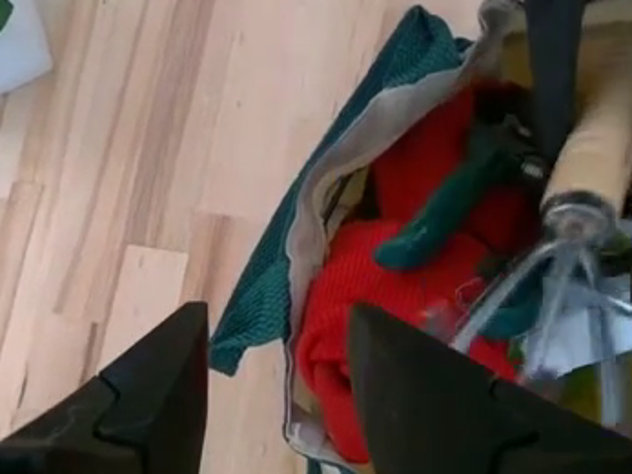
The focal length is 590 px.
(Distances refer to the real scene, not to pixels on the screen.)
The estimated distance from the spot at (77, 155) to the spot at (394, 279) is 28 centimetres.
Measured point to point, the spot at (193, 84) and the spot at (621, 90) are 26 centimetres apart.
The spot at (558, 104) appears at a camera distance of 17 centimetres.
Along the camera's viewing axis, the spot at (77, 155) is 37 centimetres out.
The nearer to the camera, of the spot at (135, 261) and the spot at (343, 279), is the spot at (343, 279).
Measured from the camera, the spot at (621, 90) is 17 centimetres away.
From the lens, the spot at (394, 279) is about 17 centimetres away.
